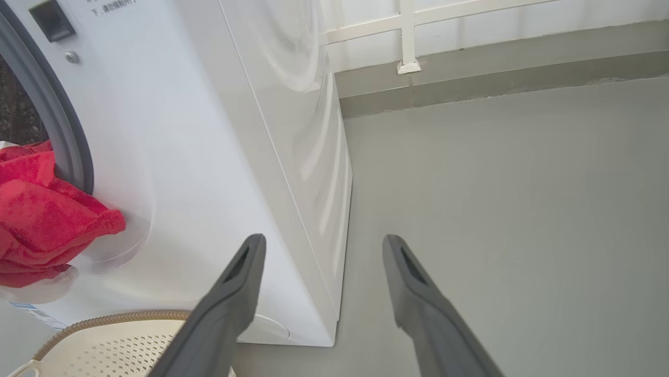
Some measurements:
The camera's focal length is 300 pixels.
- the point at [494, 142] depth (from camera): 70.6 cm
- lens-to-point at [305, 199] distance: 32.7 cm
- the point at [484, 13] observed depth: 93.1 cm
